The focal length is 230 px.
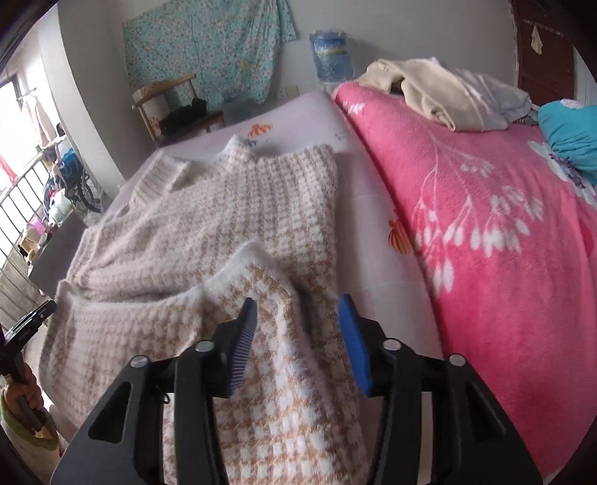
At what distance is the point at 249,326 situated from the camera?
0.331ft

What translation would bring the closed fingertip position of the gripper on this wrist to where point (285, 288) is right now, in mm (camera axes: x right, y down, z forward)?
(-8, -9, 18)

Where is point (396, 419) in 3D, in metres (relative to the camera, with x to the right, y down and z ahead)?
(0.027, 0.046, 0.044)

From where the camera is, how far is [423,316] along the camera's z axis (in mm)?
142

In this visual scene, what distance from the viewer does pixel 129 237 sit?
233mm

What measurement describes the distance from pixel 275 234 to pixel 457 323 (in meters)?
0.164

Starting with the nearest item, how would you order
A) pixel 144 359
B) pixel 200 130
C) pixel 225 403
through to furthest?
pixel 144 359
pixel 225 403
pixel 200 130

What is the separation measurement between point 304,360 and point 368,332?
0.052 m

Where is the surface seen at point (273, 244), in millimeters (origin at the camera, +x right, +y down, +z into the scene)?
(-19, -2, 191)

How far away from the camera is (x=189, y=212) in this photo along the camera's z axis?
244mm

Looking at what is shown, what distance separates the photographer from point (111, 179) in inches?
47.54

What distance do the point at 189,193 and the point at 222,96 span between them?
1.601 metres

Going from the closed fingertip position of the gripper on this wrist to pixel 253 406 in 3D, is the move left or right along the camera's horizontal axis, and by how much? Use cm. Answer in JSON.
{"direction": "left", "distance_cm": 2.8}

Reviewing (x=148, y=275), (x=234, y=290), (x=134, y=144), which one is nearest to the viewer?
(x=234, y=290)

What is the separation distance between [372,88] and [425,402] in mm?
545

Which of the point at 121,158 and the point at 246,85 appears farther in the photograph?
the point at 246,85

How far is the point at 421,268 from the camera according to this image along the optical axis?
0.179 meters

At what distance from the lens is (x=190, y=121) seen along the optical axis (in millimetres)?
1053

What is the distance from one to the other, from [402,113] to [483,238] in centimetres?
26.8

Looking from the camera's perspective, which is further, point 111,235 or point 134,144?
point 134,144

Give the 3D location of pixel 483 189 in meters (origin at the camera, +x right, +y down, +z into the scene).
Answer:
(0.184, -0.057, 0.165)

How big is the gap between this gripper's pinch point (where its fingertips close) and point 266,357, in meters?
0.042

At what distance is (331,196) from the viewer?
0.214 meters

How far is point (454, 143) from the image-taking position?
0.759 ft

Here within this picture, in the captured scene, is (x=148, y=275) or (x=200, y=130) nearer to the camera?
(x=148, y=275)

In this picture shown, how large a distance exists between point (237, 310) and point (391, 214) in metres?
0.162

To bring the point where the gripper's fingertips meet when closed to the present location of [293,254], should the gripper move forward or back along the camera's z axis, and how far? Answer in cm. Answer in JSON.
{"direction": "forward", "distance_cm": 4.7}
